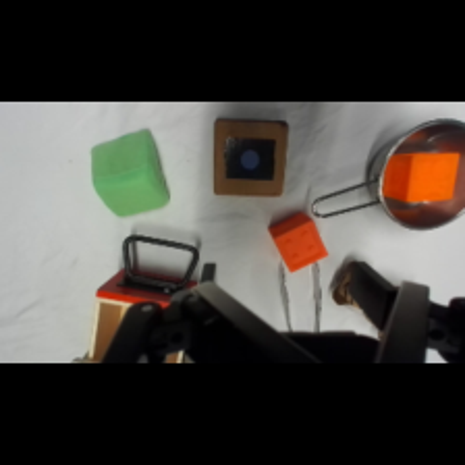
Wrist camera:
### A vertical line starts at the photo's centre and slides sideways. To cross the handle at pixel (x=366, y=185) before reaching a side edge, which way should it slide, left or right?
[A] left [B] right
B

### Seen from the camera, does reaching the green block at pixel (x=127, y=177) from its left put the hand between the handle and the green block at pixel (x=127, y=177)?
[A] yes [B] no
B

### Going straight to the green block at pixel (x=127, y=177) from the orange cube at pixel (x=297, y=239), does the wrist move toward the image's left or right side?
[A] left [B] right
A

